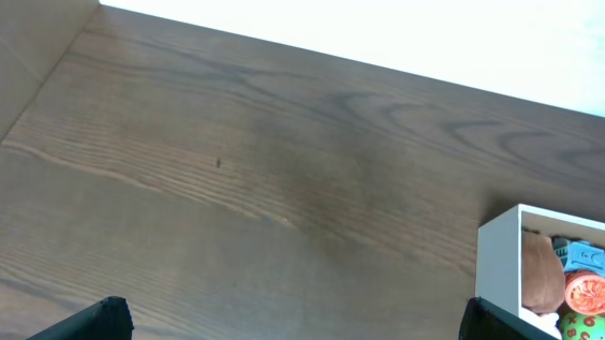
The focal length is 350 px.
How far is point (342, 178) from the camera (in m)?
0.560
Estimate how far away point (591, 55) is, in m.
0.524
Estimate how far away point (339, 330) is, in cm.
46.9
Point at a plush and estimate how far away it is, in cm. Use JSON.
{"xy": [543, 279], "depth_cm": 41.5}
